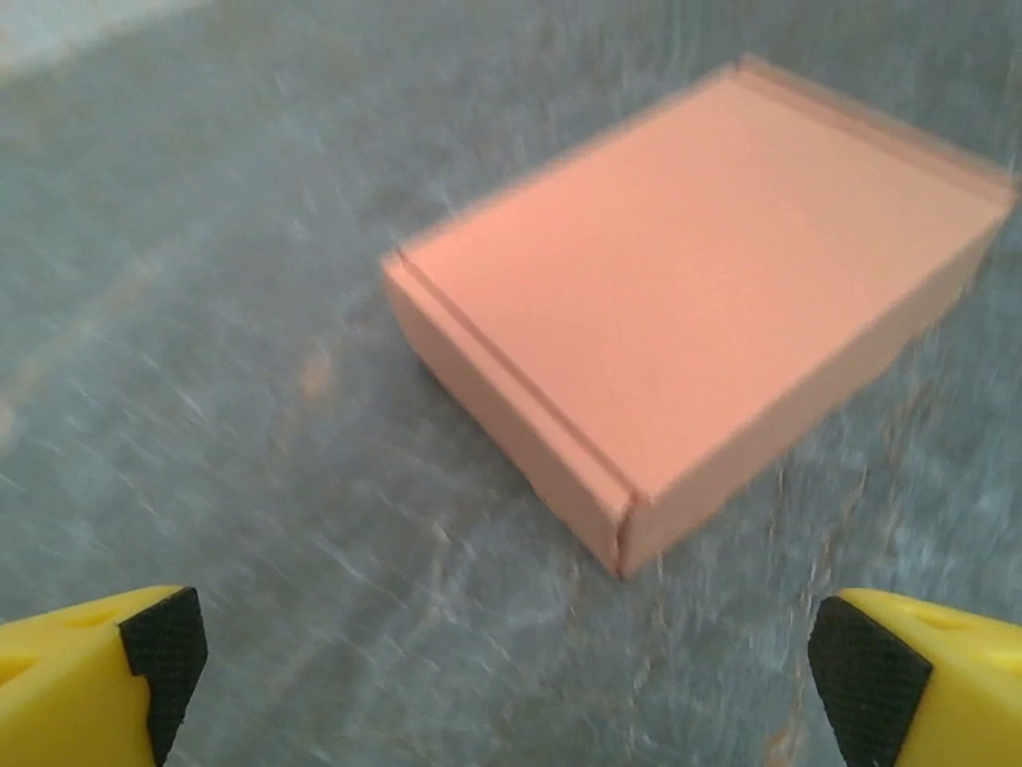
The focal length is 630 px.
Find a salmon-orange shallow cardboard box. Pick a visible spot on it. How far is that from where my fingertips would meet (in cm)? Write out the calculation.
Where the fingertips would meet: pixel (511, 617), depth ≈ 9.4 cm
Salmon-orange shallow cardboard box: pixel (647, 315), depth ≈ 16.0 cm
Forward = object depth - fingertip depth = 16.0 - 9.4 = 6.6 cm
Right of the fingertips ≈ 3.5 cm
Down from the fingertips ≈ -5.2 cm
Total distance = sqrt(forward^2 + right^2 + down^2) = sqrt(6.6^2 + 3.5^2 + (-5.2)^2) = 9.1 cm
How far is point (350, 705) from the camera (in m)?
0.15
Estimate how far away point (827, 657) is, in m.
0.09
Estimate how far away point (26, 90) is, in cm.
36.5
